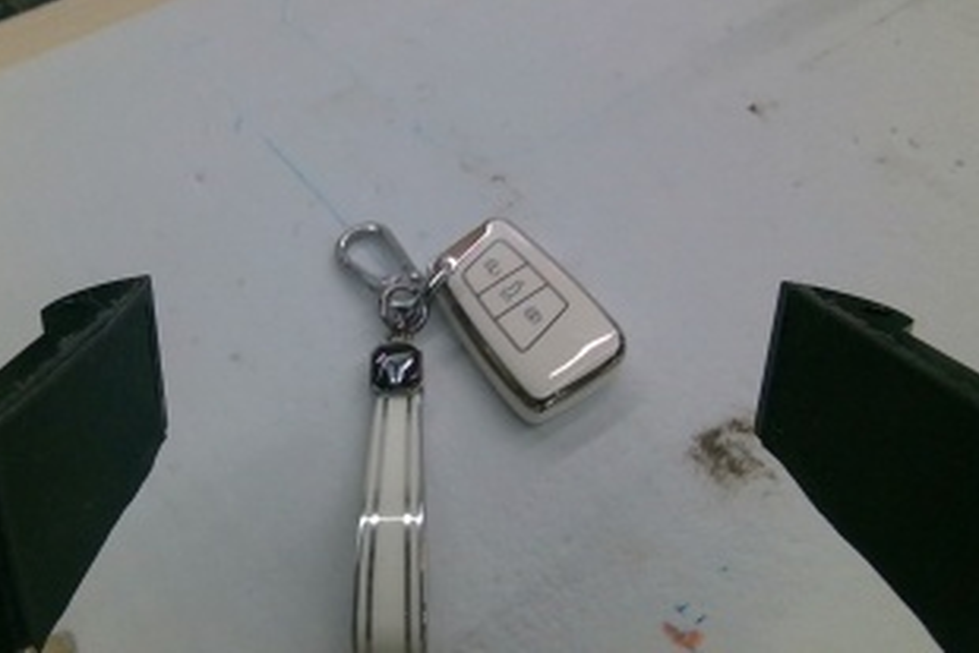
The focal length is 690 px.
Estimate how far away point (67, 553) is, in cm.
7.1
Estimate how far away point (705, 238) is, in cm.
24.7
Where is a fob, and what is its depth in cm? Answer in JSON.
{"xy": [541, 339], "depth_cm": 20.6}
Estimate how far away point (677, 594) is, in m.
0.178
